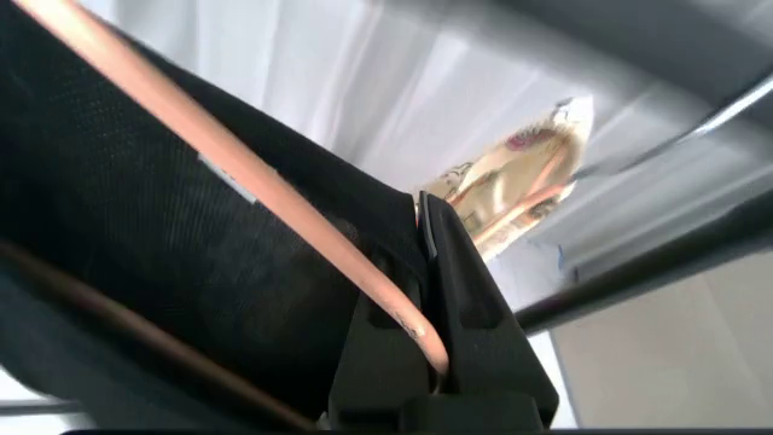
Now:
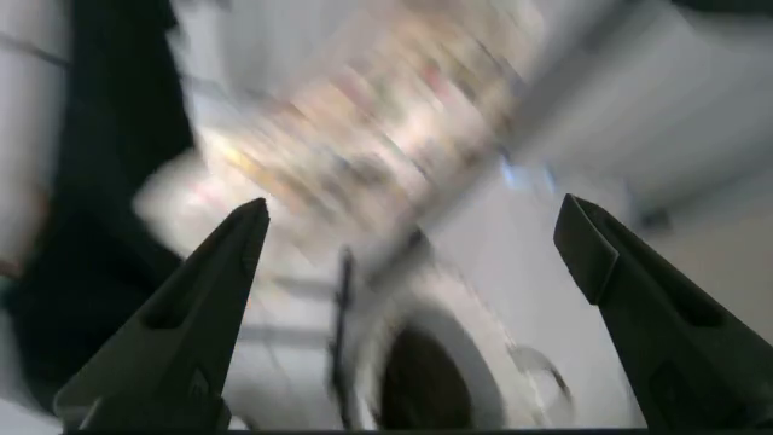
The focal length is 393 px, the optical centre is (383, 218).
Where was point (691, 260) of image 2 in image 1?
[634, 330]
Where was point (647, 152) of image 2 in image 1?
[578, 226]
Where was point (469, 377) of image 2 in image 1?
out of view
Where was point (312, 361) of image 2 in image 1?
out of view
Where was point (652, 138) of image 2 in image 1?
[583, 214]
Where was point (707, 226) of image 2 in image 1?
[643, 297]
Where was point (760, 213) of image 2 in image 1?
[687, 285]
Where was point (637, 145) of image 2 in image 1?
[569, 220]
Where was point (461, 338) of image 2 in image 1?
out of view
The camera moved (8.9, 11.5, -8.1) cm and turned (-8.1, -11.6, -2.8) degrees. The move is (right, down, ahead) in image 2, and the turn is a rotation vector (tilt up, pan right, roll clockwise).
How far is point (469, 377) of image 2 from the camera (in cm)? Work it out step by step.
Same point in image 1: out of view, so can't triangulate
Depth by eye ≈ 100.1 cm
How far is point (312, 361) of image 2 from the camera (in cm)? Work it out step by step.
Same point in image 1: out of view, so can't triangulate
Depth by eye ≈ 112.2 cm
